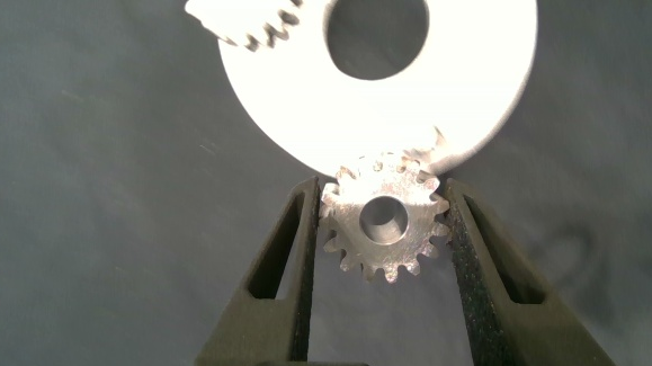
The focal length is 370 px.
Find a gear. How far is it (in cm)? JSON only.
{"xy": [376, 232], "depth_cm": 11.9}
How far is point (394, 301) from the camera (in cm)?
19.3
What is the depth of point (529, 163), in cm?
18.0
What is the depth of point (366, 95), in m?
0.168
